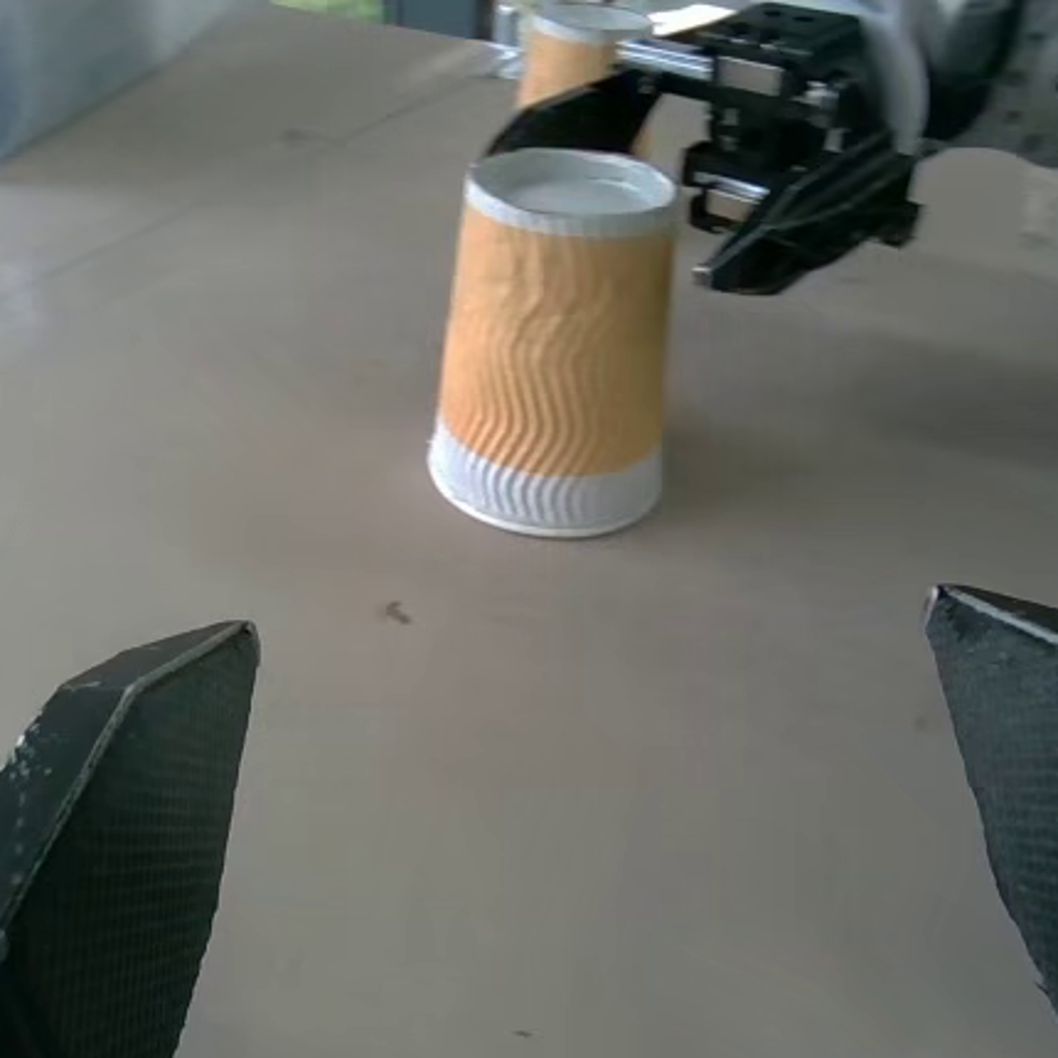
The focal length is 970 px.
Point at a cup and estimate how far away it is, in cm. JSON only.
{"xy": [544, 449], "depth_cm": 26.1}
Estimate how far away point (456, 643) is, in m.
0.232
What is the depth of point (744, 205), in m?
0.294
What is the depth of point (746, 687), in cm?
22.6
